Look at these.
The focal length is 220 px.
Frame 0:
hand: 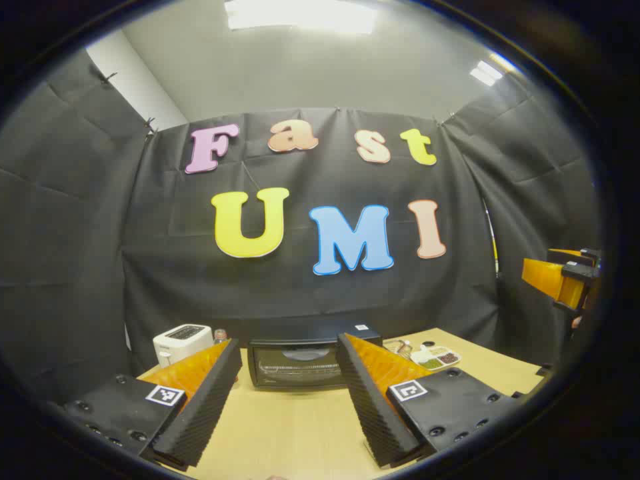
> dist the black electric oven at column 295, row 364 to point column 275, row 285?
Approx. 43.1 cm.
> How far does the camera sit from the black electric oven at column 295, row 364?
Approx. 49.1 cm.
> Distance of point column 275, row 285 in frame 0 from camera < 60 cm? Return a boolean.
False
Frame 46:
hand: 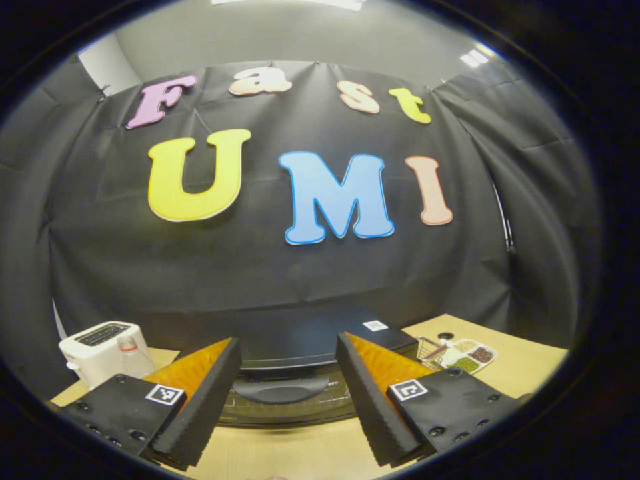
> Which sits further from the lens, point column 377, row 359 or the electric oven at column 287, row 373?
The electric oven at column 287, row 373.
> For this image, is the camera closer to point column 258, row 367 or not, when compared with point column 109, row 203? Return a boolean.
True
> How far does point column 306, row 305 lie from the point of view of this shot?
Approx. 60.5 cm.
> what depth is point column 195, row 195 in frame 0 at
Approx. 89.7 cm.
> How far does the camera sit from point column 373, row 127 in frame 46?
Approx. 74.6 cm.
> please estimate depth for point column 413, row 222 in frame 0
Approx. 100.8 cm.
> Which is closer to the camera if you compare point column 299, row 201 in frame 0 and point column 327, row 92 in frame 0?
Point column 299, row 201 in frame 0.
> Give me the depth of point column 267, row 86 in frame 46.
Approx. 65.4 cm.
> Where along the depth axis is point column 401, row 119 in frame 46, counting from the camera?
Approx. 80.6 cm.
